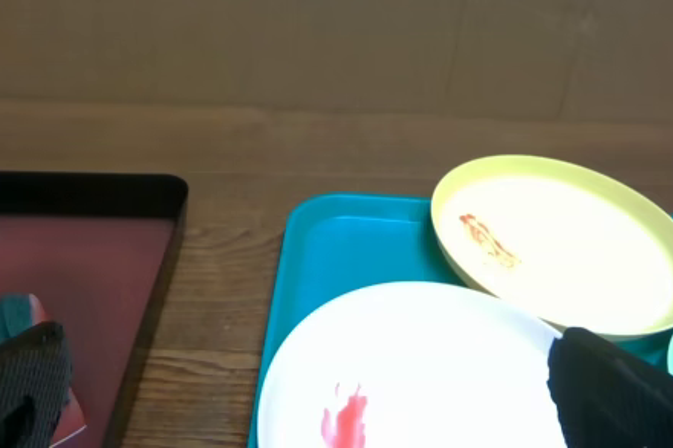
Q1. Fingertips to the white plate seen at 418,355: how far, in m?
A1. 0.22 m

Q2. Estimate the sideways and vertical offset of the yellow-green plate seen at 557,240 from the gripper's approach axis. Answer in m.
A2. right by 0.19 m / down by 0.14 m

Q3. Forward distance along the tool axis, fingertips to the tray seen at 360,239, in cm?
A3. 26 cm

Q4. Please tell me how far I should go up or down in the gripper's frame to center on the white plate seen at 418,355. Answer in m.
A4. down by 0.15 m

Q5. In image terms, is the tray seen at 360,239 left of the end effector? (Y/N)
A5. N

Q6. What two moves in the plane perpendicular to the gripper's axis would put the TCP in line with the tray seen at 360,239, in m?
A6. right by 0.04 m / down by 0.15 m

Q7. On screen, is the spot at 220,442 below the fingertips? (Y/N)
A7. Y

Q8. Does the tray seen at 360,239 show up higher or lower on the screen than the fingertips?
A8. higher

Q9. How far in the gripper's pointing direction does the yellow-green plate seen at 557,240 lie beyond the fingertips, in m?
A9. 0.25 m

